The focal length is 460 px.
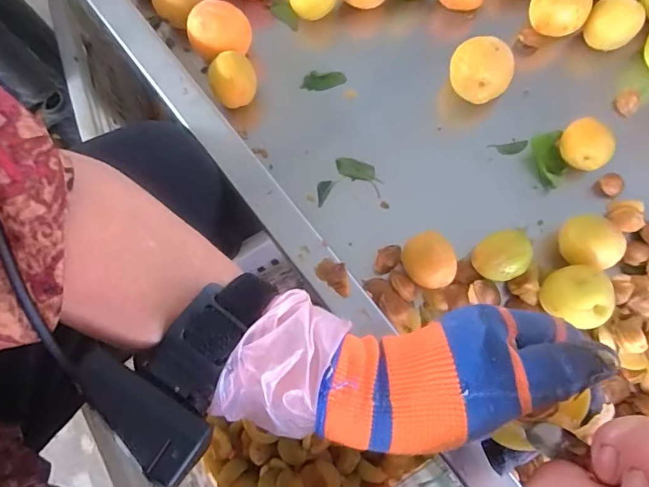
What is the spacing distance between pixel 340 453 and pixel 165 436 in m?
0.41

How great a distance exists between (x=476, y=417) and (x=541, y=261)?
0.631 ft

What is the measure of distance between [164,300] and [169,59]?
215 millimetres

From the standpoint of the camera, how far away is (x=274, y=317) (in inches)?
8.34

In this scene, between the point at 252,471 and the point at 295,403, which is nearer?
the point at 295,403

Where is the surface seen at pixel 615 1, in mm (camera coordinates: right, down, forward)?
(238, -197, 364)

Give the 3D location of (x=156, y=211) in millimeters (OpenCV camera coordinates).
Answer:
(-89, -17, 248)

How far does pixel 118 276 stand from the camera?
220mm

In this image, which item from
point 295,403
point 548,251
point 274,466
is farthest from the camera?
point 274,466

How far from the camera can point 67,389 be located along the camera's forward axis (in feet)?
1.39

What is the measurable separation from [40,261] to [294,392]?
0.416 feet

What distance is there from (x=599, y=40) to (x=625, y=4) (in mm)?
30

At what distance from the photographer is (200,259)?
236 mm

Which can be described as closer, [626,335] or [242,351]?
[242,351]

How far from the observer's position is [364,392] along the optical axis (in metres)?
0.20

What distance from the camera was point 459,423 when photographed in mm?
196

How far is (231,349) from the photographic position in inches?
8.29

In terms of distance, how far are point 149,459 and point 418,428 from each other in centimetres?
11.7

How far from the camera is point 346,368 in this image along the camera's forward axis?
0.21 meters

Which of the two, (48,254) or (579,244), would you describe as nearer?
(48,254)

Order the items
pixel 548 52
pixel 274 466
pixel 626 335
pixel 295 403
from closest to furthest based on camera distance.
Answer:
pixel 295 403
pixel 626 335
pixel 548 52
pixel 274 466

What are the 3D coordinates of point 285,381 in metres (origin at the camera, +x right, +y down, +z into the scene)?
(-0.017, 0.061, 0.207)

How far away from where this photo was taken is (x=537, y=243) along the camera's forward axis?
0.35 meters
